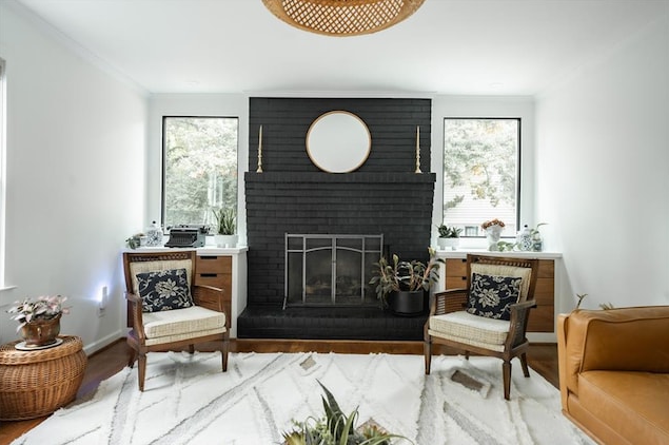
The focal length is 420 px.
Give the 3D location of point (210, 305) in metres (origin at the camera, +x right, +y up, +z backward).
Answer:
(-1.03, -0.68, -3.46)

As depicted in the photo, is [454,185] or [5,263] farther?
[454,185]

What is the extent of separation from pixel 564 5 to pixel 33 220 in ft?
12.6

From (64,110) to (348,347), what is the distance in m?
3.09

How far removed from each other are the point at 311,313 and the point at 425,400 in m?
1.79

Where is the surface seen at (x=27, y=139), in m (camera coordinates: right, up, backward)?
(-2.11, 0.57, -2.89)

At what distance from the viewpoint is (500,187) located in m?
4.84

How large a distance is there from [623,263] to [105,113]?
4.55m

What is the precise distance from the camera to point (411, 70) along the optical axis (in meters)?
3.91

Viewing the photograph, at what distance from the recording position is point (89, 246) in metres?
3.65

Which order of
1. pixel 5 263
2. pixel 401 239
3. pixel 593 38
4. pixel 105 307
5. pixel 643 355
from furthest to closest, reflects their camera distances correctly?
pixel 401 239
pixel 105 307
pixel 593 38
pixel 5 263
pixel 643 355

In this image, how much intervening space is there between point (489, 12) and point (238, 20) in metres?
1.71

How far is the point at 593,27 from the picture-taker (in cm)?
299

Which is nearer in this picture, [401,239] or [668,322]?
[668,322]

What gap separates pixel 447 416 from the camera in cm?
248

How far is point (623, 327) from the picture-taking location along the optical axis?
6.56 feet

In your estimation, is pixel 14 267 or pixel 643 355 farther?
pixel 14 267

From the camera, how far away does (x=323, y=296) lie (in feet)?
15.1

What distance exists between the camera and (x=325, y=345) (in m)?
3.95

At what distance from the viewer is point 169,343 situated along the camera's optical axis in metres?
2.98

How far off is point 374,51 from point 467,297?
2173 millimetres

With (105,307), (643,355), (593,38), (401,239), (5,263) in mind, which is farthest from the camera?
(401,239)

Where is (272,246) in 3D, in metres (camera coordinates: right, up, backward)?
(-0.69, -0.26, -4.66)
